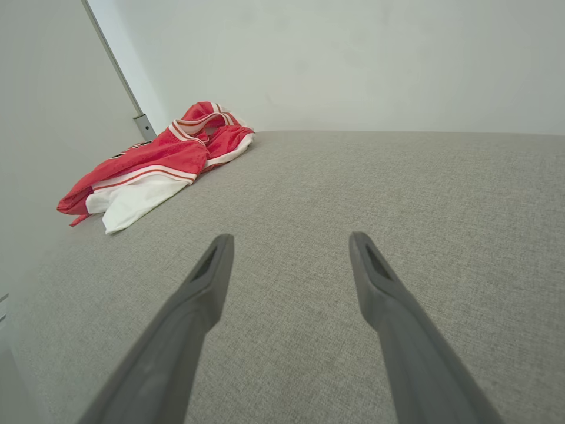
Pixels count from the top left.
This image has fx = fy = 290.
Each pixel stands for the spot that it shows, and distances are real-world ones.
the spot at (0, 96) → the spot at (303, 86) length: 799 millimetres
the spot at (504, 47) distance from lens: 401 millimetres
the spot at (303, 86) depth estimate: 663 millimetres
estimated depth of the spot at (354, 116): 614 millimetres
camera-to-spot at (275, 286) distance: 204 millimetres
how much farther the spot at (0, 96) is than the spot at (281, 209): 507 millimetres
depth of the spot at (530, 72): 394 millimetres
